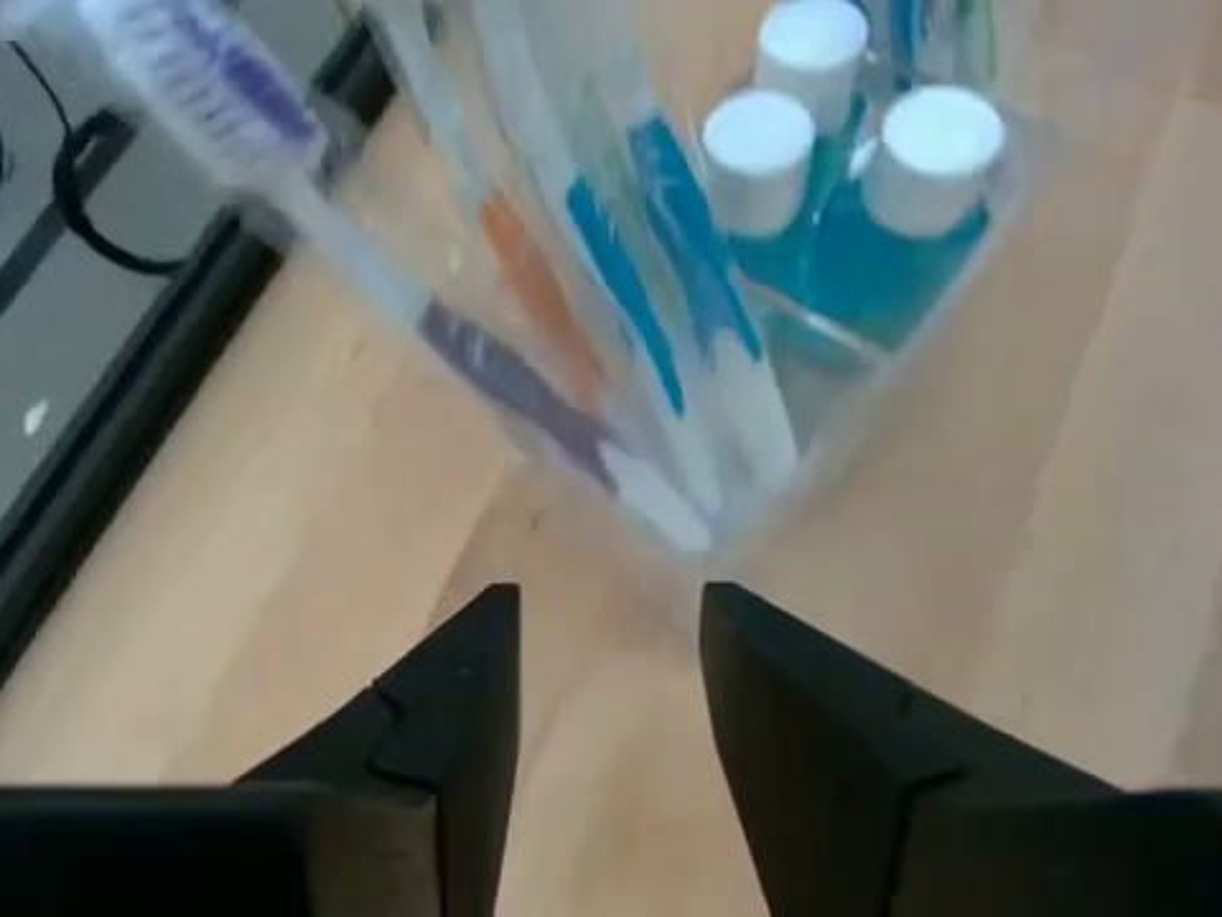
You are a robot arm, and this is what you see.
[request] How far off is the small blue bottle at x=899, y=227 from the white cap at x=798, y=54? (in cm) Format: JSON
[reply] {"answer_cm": 4.2}
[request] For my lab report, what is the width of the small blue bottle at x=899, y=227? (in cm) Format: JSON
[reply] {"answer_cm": 2.8}
